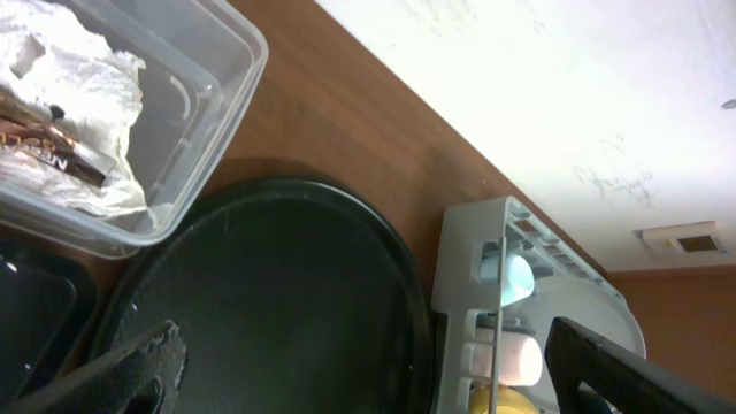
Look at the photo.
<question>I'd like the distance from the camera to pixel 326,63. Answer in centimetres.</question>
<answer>about 48.3 centimetres</answer>
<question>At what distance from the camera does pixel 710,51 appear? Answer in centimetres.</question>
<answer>about 43.7 centimetres</answer>
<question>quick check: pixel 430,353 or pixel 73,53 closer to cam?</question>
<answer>pixel 73,53</answer>
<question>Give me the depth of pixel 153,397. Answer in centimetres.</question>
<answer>about 8.3 centimetres</answer>
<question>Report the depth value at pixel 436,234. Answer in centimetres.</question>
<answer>about 56.8 centimetres</answer>
